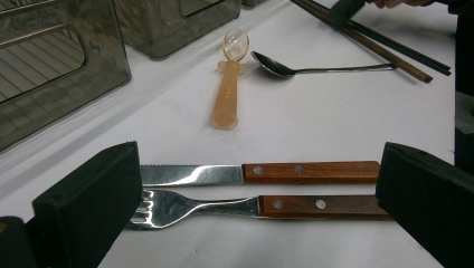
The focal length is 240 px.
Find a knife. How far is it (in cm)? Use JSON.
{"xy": [359, 171], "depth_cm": 16.5}
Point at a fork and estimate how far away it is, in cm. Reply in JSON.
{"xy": [164, 208], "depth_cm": 14.2}
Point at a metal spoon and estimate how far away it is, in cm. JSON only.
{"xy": [268, 64], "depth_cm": 23.6}
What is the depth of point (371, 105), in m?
0.231
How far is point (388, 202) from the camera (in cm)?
8.3
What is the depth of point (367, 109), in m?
0.226
